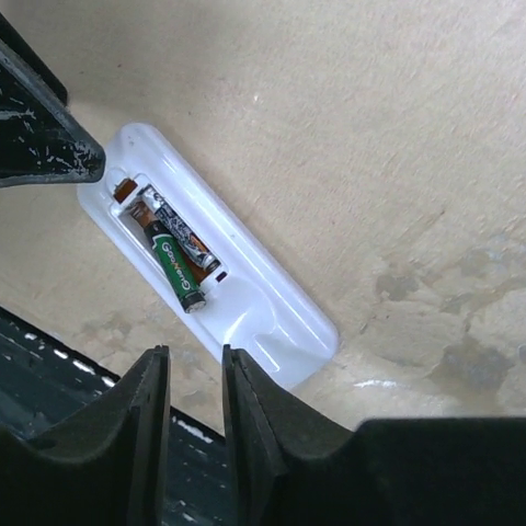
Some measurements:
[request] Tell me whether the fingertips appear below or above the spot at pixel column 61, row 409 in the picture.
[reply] above
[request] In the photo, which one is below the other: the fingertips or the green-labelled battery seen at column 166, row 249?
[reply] the fingertips
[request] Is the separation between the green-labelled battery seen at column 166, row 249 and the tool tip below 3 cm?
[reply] no
